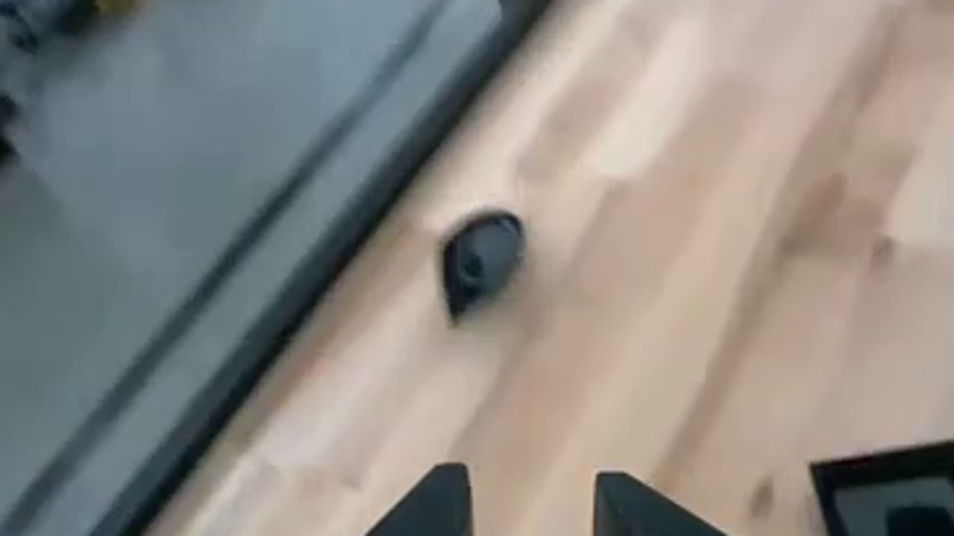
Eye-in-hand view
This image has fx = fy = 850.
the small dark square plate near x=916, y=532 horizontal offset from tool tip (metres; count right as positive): 0.166
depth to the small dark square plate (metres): 0.328
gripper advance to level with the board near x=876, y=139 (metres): 0.369
